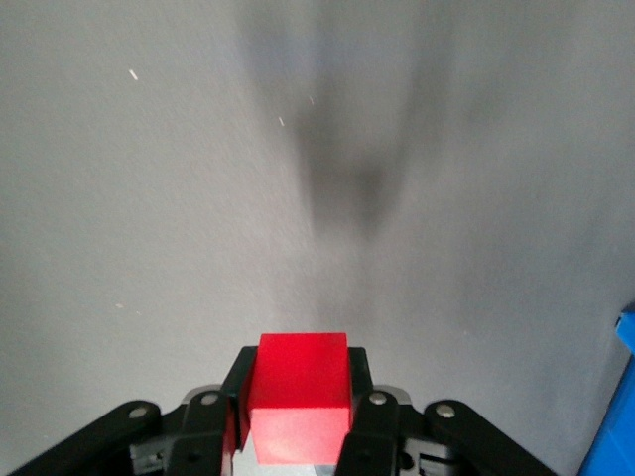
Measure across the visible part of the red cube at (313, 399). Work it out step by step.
Physical size ≈ 3.2 cm
Edge pixels: (249, 399), (350, 399)
Apparent size = 350 - 249 = 101 px
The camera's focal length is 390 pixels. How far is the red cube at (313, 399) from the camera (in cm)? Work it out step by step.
Distance from the camera = focal length · physical size / apparent size = 390 · 3.2 / 101 = 12.4 cm
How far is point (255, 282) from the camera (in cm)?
22.9
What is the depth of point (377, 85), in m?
0.17
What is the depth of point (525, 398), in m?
0.27
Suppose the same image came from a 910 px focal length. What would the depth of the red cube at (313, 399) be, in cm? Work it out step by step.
Distance from the camera = focal length · physical size / apparent size = 910 · 3.2 / 101 = 28.8 cm
